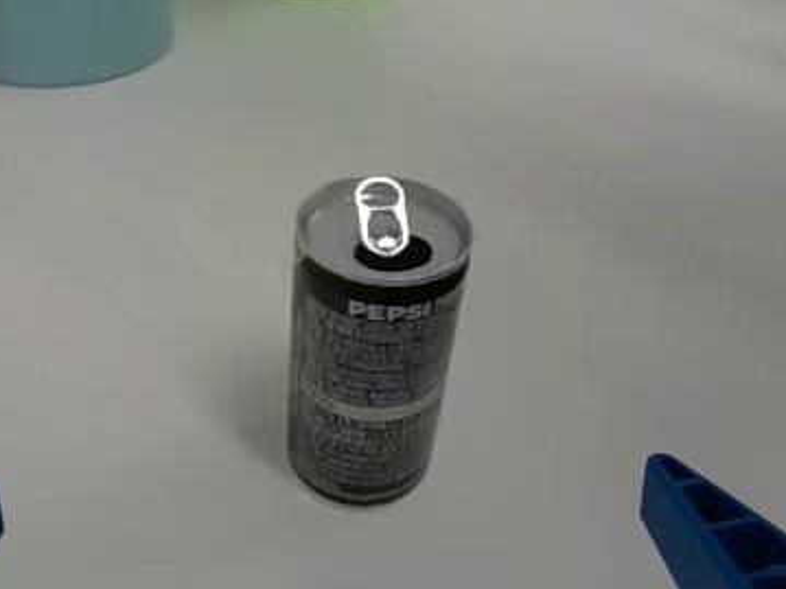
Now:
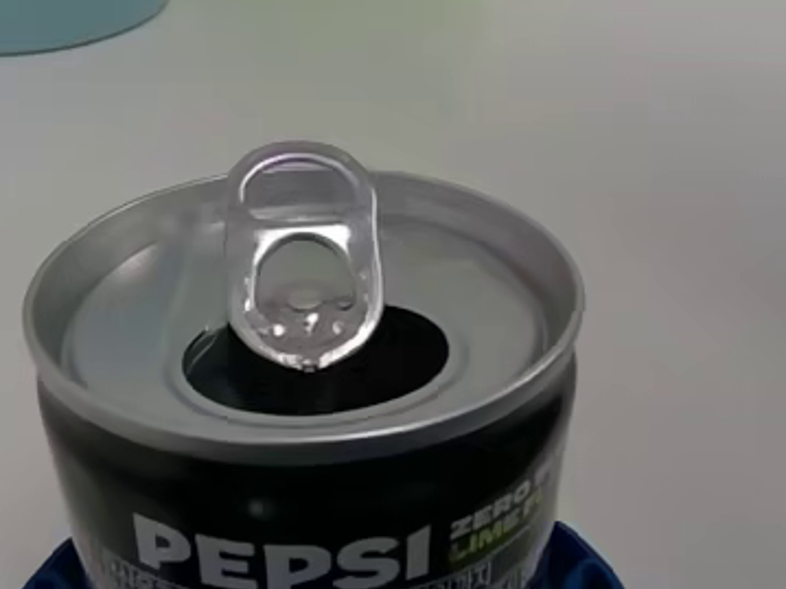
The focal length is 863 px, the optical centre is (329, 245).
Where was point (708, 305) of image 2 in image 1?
[549, 227]
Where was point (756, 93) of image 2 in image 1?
[590, 87]
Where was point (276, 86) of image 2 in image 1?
[267, 100]
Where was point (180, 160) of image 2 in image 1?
[217, 156]
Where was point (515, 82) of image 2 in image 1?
[429, 87]
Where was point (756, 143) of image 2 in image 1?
[587, 123]
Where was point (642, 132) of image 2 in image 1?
[514, 120]
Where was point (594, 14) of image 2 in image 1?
[482, 30]
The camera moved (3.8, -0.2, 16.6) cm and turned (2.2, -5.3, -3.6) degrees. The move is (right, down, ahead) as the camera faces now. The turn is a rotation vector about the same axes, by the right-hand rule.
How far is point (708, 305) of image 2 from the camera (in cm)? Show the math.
In image 1: (549, 227)
Lens distortion: small
With the camera's turn undone = (549, 227) rotated by (-2.2, 5.3, 3.6) degrees = (636, 277)
Parallax in x = 636 - 708 = -72 px
Pixels from centre = 636 - 329 = 307 px
Depth = (focal length * move right - pixels from centre * move ahead) / parallax = (863 * 3.8 - 307 * 16.6) / (-72) = (3279.4 - 5096.2) / (-72) = -1816.8 / (-72) = 25.2 cm
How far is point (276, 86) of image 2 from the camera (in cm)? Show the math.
In image 1: (267, 100)
Lens distortion: small
With the camera's turn undone = (267, 100) rotated by (-2.2, 5.3, 3.6) degrees = (355, 133)
Parallax in x = 355 - 276 = 79 px
Pixels from centre = 355 - 329 = 26 px
Depth = (focal length * move right - pixels from centre * move ahead) / parallax = (863 * 3.8 - 26 * 16.6) / 79 = (3279.4 - 431.6) / 79 = 2847.8 / 79 = 36.0 cm
